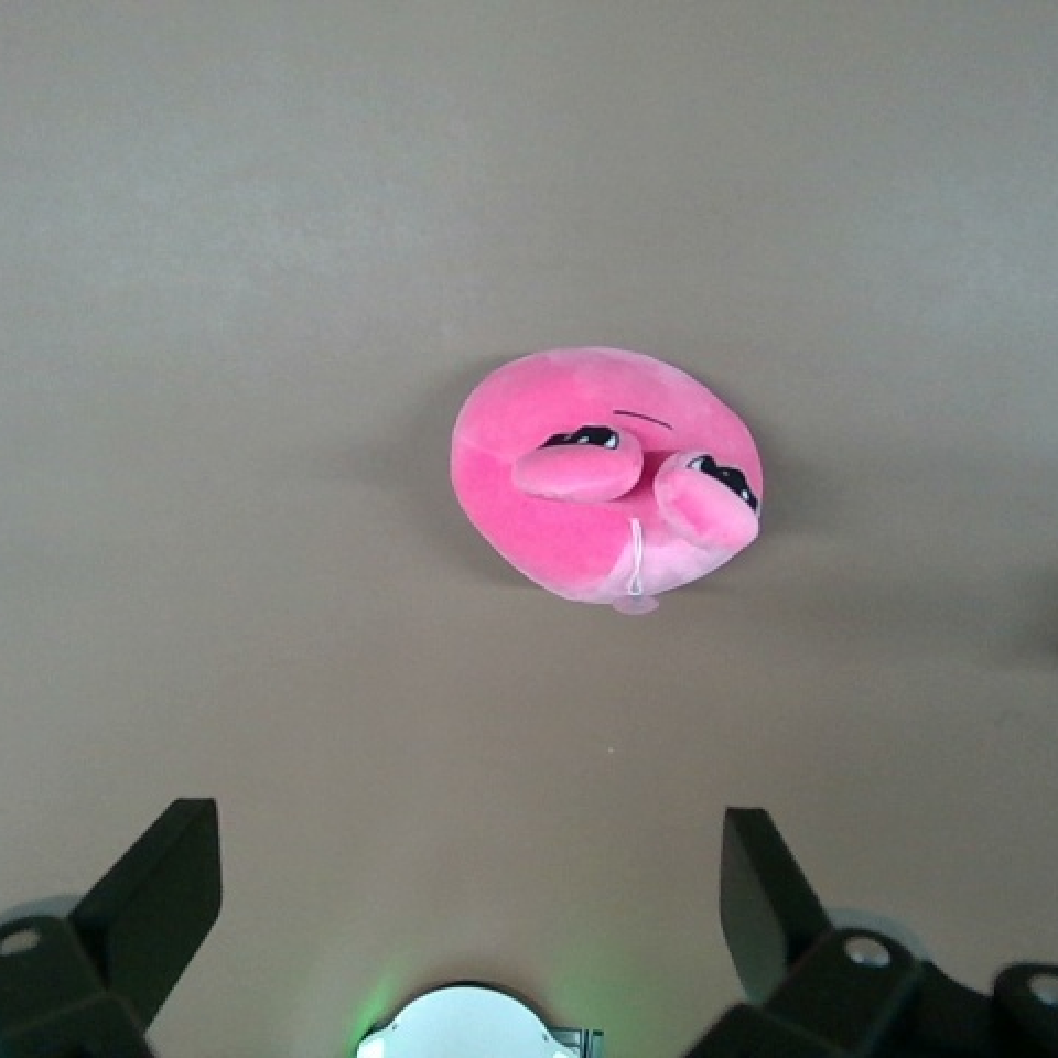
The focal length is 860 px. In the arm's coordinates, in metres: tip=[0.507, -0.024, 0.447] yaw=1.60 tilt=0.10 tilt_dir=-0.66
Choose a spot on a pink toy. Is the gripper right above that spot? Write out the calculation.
Pink toy: at (602, 472)
Going straight down, the gripper lands at: (542, 553)
Error right in the picture ≈ 0.033 m
Error up in the picture ≈ 0.052 m
Picture right, in the arm's axes = (cos(yaw), sin(yaw)) = (cos(1.60), sin(1.60)) = (-0.029, 1.000)
Picture up, in the arm's axes = (-sin(yaw), cos(yaw)) = (-1.000, -0.029)
Move = error right * picture right + error up * picture up = 0.033 * (-0.029, 1.000) + 0.052 * (-1.000, -0.029) = (-0.053, 0.031) m
New position = tip + move = (0.507, -0.024) + (-0.053, 0.031) = (0.454, 0.007) m
Distance to move = sqrt((-0.053)^2 + 0.031^2) = 0.061 m
Lined up (within 0.02 m)? 0.061 >= 0.02, so no
